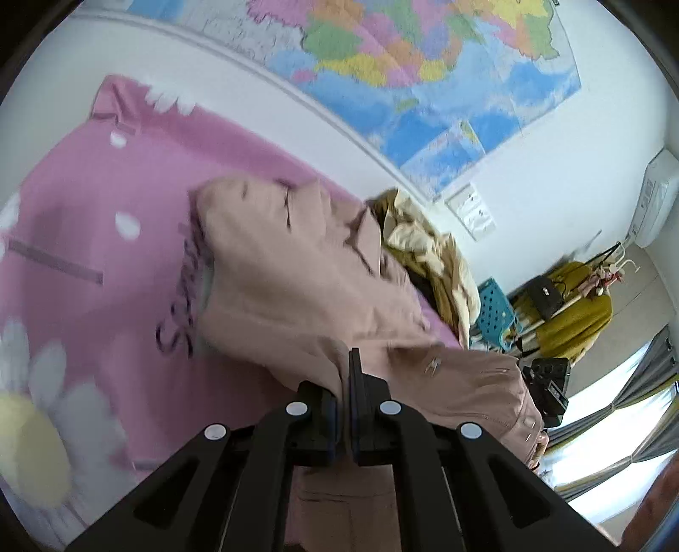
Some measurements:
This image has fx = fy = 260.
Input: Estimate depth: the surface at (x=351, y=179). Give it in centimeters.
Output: approx. 50.8 cm
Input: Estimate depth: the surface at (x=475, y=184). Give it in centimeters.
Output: approx. 55.9 cm
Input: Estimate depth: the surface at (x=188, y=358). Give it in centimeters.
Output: approx. 18.4 cm
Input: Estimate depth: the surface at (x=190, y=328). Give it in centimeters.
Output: approx. 19.8 cm
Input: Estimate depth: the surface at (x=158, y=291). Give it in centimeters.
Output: approx. 19.0 cm
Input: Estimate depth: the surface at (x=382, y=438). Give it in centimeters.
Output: approx. 6.8 cm
